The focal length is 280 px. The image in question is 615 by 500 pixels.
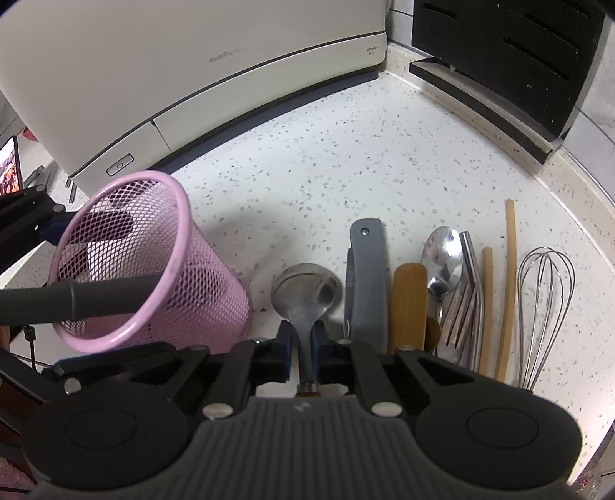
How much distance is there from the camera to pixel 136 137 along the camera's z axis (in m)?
0.210

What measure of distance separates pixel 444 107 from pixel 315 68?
0.147 m

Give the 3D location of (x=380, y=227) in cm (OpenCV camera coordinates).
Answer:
(5.2, -2.1, 18.6)

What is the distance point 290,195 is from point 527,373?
219 mm

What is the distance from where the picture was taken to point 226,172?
0.245 m

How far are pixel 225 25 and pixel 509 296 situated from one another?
300 millimetres

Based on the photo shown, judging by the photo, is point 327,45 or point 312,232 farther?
point 327,45

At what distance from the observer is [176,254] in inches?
3.58

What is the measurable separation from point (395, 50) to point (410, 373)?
34.8 cm

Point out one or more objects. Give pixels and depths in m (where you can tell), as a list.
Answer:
- pink mesh utensil holder [162,269]
- wooden spatula [409,304]: 0.158 m
- wire whisk [546,304]
- steel ladle [306,294]
- cream countertop appliance [173,58]: 0.172 m
- spoon [442,258]: 0.167 m

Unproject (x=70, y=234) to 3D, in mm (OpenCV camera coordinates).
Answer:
(-115, -12, 109)

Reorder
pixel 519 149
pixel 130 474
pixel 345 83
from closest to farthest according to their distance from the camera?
1. pixel 130 474
2. pixel 519 149
3. pixel 345 83

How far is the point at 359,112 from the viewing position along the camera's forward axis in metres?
0.264

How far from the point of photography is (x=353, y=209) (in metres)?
0.209

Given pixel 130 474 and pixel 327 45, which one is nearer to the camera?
pixel 130 474

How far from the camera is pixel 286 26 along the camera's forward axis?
19.9 centimetres

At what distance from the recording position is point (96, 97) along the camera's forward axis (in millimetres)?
157

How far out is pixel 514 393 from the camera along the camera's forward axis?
0.053m
